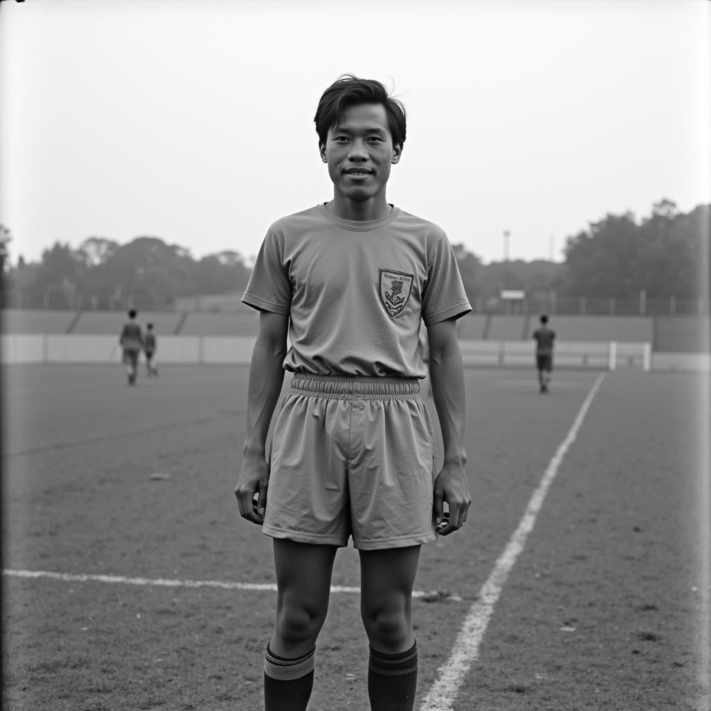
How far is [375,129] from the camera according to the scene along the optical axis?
2.83 m

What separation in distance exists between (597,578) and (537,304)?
177 feet

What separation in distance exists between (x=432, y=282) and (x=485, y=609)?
248 centimetres

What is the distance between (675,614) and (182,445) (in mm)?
7712

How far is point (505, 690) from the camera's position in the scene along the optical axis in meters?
3.78

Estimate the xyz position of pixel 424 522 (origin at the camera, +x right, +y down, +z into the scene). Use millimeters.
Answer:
(203, 490, 2838)

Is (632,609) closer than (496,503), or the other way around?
(632,609)

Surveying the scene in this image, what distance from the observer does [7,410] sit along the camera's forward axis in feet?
54.2

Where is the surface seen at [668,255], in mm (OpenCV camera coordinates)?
(25782, -8213, 79750)

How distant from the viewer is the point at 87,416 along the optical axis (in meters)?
15.3

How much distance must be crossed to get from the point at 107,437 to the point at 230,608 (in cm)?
776

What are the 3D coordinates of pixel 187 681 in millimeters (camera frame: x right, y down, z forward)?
(-671, 1300, 3857)

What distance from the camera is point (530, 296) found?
60812 mm

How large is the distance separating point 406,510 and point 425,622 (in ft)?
6.81

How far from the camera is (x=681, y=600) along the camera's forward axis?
509 centimetres

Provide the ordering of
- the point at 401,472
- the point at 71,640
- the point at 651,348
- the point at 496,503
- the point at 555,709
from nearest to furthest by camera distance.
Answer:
the point at 401,472 → the point at 555,709 → the point at 71,640 → the point at 496,503 → the point at 651,348

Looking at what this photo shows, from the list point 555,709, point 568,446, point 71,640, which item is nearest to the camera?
point 555,709

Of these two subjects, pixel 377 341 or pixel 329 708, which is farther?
pixel 329 708

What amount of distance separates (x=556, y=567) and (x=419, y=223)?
11.3 ft

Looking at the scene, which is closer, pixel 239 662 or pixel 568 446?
pixel 239 662

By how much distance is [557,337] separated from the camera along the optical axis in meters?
54.5

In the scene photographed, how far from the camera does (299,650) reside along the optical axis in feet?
9.37

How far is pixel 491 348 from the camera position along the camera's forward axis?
167 feet
